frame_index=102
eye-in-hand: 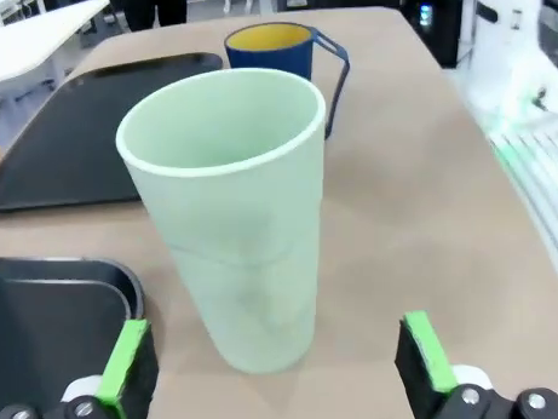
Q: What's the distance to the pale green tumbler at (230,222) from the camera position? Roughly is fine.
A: 16cm
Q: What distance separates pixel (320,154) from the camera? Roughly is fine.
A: 18cm
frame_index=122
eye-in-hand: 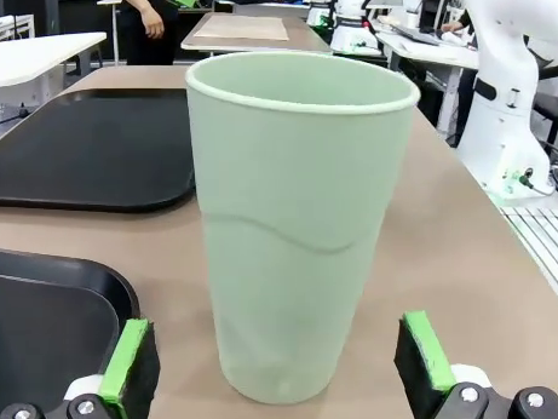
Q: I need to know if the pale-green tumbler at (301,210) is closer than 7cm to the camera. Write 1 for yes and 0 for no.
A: 0
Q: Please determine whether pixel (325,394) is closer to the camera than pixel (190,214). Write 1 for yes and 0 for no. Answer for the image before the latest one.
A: 0
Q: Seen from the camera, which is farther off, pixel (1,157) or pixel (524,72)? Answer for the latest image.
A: Pixel (524,72)
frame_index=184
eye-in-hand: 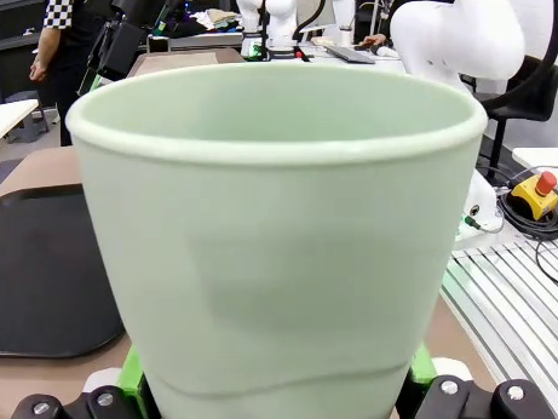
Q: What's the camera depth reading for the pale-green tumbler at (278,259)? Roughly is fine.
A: 6cm
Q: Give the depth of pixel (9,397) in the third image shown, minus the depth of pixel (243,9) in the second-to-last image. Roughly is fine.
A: -300cm
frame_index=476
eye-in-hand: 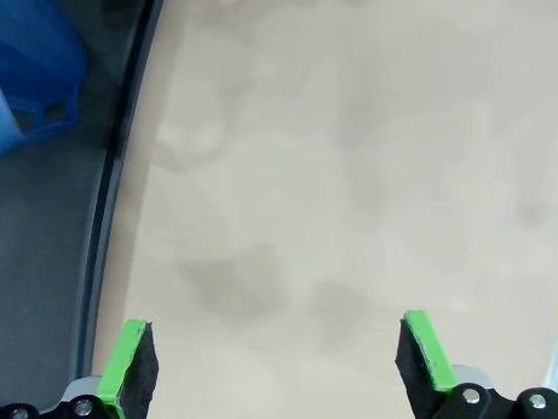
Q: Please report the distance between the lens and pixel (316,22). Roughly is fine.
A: 25cm
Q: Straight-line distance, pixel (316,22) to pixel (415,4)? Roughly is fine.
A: 7cm
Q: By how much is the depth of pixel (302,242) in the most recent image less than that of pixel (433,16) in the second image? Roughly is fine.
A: 392cm
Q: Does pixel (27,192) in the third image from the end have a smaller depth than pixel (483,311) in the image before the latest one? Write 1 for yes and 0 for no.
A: 1
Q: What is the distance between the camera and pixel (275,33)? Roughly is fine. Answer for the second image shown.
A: 203cm
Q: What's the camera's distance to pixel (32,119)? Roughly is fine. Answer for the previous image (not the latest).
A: 374cm
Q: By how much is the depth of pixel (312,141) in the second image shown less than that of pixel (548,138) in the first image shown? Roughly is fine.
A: 53cm
